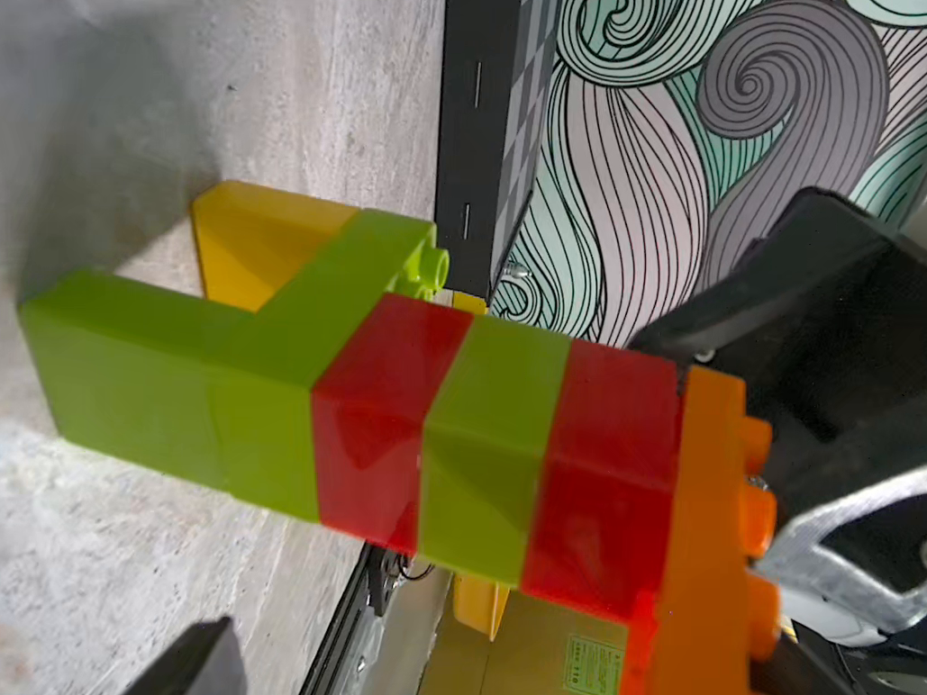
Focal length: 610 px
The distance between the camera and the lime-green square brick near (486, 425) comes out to 0.092 m.
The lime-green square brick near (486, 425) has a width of 0.018 m.
